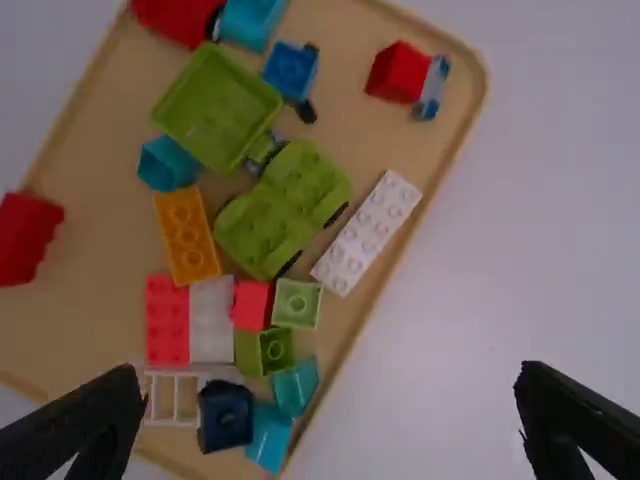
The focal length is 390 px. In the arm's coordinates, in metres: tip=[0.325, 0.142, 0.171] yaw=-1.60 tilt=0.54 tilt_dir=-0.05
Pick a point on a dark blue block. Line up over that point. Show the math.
Dark blue block: at (225, 416)
Where the gripper would land: (327, 312)
Gap right in the image ~ -0.065 m
Gap up in the image ~ -0.061 m
Image right, in the arm's axes = (cos(yaw), sin(yaw)) = (cos(-1.60), sin(-1.60)) = (-0.029, -1.000)
Image up, in the arm's axes = (-sin(yaw), cos(yaw)) = (1.000, -0.029)
Move = gap right * image right + gap up * image up = -0.065 * (-0.029, -1.000) + (-0.061) * (1.000, -0.029) = (-0.059, 0.067) m
Target = tip + move = (0.325, 0.142) + (-0.059, 0.067) = (0.266, 0.209) m
Length of the move = sqrt((-0.059)**2 + 0.067**2) = 0.089 m
Lined up before the move (within 0.02 m)? 0.089 >= 0.02, so no
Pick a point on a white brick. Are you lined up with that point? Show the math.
White brick: at (368, 232)
Where the gripper would land: (327, 312)
Gap right in the image ~ 0.030 m
Gap up in the image ~ 0.058 m
Image right, in the arm's axes = (cos(yaw), sin(yaw)) = (cos(-1.60), sin(-1.60)) = (-0.029, -1.000)
Image up, in the arm's axes = (-sin(yaw), cos(yaw)) = (1.000, -0.029)
Move = gap right * image right + gap up * image up = 0.030 * (-0.029, -1.000) + 0.058 * (1.000, -0.029) = (0.057, -0.032) m
Target = tip + move = (0.325, 0.142) + (0.057, -0.032) = (0.382, 0.110) m
Length of the move = sqrt(0.057**2 + (-0.032)**2) = 0.065 m
Lined up (within 0.02 m)? 0.065 >= 0.02, so no
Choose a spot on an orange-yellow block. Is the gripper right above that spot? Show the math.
Orange-yellow block: at (186, 234)
Where the gripper would land: (327, 312)
Gap right in the image ~ -0.098 m
Gap up in the image ~ 0.056 m
Image right, in the arm's axes = (cos(yaw), sin(yaw)) = (cos(-1.60), sin(-1.60)) = (-0.029, -1.000)
Image up, in the arm's axes = (-sin(yaw), cos(yaw)) = (1.000, -0.029)
Move = gap right * image right + gap up * image up = -0.098 * (-0.029, -1.000) + 0.056 * (1.000, -0.029) = (0.059, 0.096) m
Target = tip + move = (0.325, 0.142) + (0.059, 0.096) = (0.384, 0.238) m
Length of the move = sqrt(0.059**2 + 0.096**2) = 0.113 m
Lined up (within 0.02 m)? 0.113 >= 0.02, so no
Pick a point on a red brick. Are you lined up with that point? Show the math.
Red brick: at (25, 238)
Where the gripper would land: (327, 312)
Gap right in the image ~ -0.208 m
Gap up in the image ~ 0.054 m
Image right, in the arm's axes = (cos(yaw), sin(yaw)) = (cos(-1.60), sin(-1.60)) = (-0.029, -1.000)
Image up, in the arm's axes = (-sin(yaw), cos(yaw)) = (1.000, -0.029)
Move = gap right * image right + gap up * image up = -0.208 * (-0.029, -1.000) + 0.054 * (1.000, -0.029) = (0.060, 0.206) m
Target = tip + move = (0.325, 0.142) + (0.060, 0.206) = (0.385, 0.348) m
Length of the move = sqrt(0.060**2 + 0.206**2) = 0.215 m
Lined up (within 0.02 m)? 0.215 >= 0.02, so no
